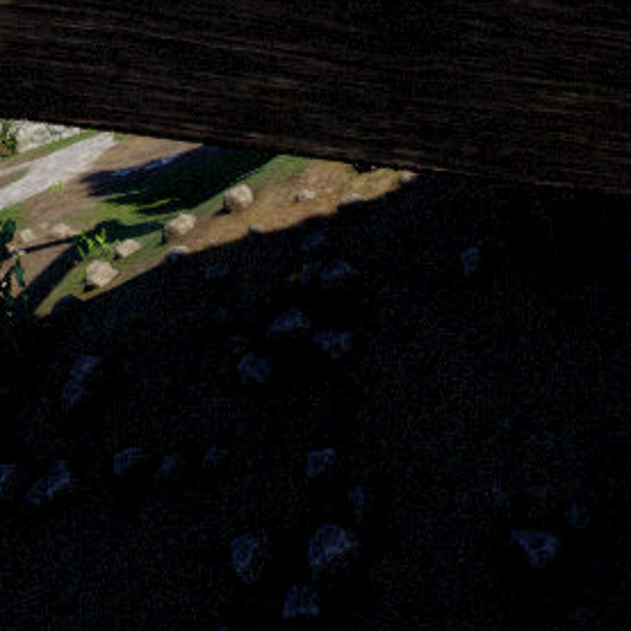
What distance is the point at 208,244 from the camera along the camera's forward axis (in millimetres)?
6553

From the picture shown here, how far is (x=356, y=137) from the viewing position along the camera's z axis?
1.34m

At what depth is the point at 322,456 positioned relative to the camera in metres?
4.46

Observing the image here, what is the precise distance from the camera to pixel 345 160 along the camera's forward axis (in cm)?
137

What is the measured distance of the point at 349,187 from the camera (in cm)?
627

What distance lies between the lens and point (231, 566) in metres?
4.16

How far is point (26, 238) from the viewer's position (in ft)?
40.6

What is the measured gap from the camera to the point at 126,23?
125 cm

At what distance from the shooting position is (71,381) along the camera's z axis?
19.2 ft
